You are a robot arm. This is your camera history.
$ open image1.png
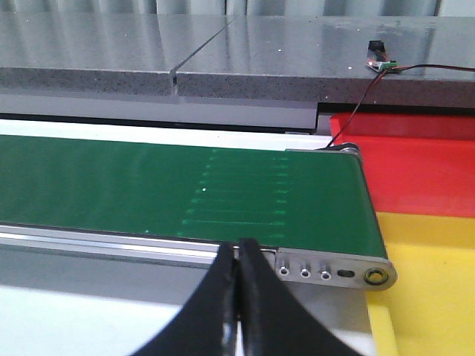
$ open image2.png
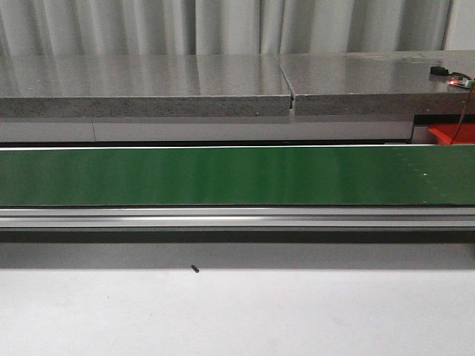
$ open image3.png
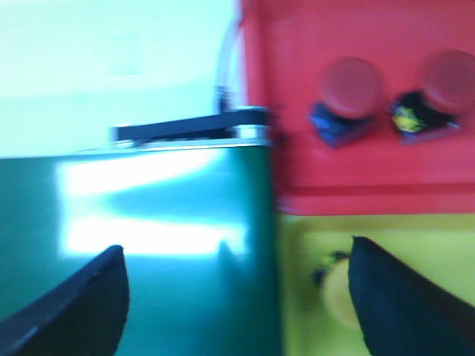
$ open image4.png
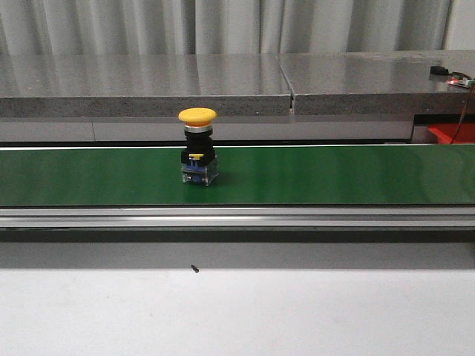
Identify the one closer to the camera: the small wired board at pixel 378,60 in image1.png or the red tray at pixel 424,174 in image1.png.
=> The red tray, I think.
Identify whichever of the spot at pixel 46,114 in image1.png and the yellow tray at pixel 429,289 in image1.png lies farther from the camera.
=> The spot at pixel 46,114 in image1.png.
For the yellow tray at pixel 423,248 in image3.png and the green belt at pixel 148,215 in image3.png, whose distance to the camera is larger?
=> The yellow tray.
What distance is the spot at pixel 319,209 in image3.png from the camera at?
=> About 10.1 inches.
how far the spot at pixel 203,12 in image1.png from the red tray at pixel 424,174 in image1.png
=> About 31.6 inches.
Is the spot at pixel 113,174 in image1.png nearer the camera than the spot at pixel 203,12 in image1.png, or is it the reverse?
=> The spot at pixel 113,174 in image1.png is in front.
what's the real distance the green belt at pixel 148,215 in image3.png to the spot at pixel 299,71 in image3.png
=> It comes to 6.9 inches.
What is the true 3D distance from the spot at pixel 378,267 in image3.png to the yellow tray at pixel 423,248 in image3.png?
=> About 8.1 inches apart.
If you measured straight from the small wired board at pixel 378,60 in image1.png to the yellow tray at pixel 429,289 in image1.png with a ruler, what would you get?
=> Approximately 14.0 inches.
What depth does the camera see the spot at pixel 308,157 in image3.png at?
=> The spot at pixel 308,157 in image3.png sits about 11.6 inches away.
